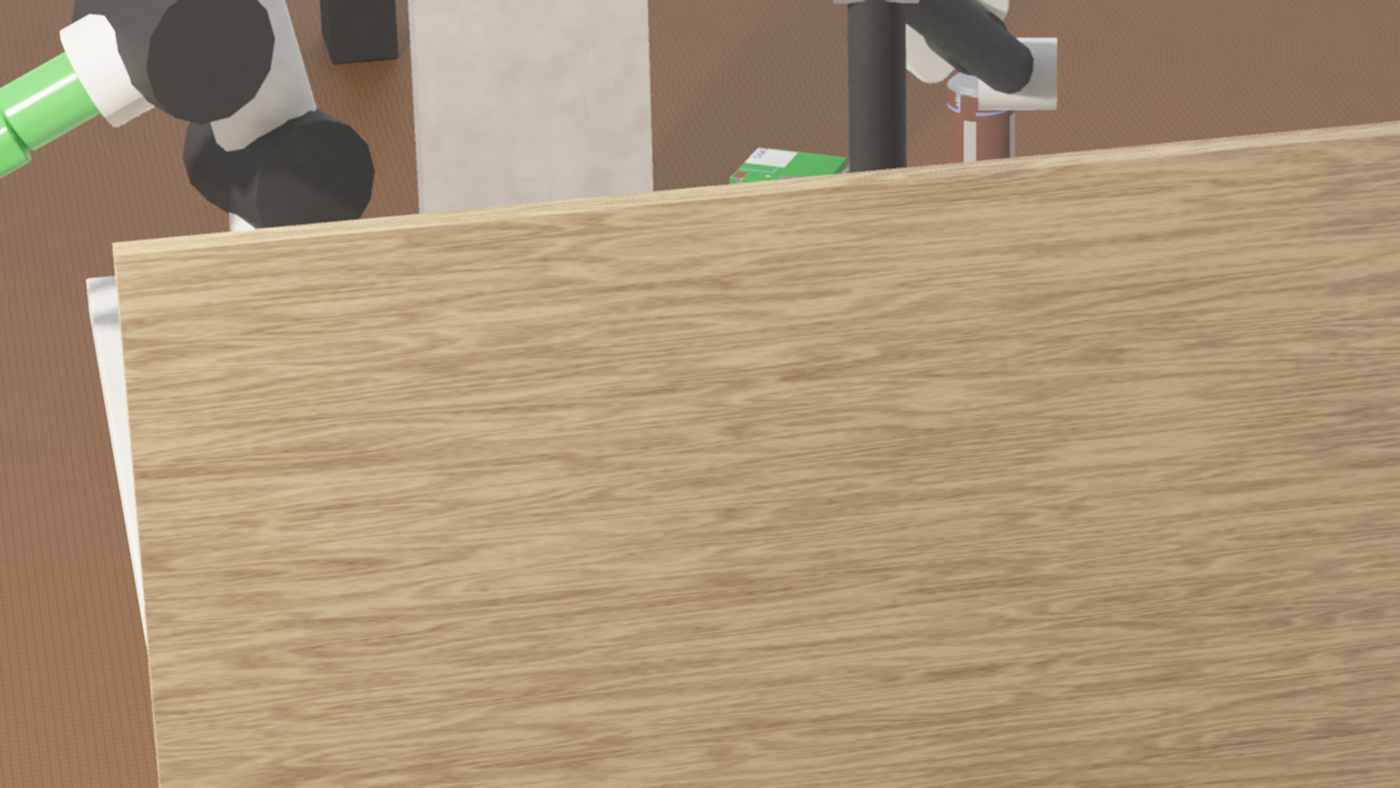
How far back from the lens is pixel 92,9?

~3.18 meters

What's the extra depth of pixel 940,104 beyond pixel 195,149?

~2.96 meters

whether pixel 1335,55 is farther from the viewer than pixel 260,186

yes

Estimate the real-world distance between pixel 940,104 and pixel 1335,55.

~0.61 meters

how far away is pixel 260,186 from pixel 92,9

~0.22 meters

Depth reading at pixel 62,5?

~6.82 meters

Say the depth of pixel 941,96.

~6.38 meters

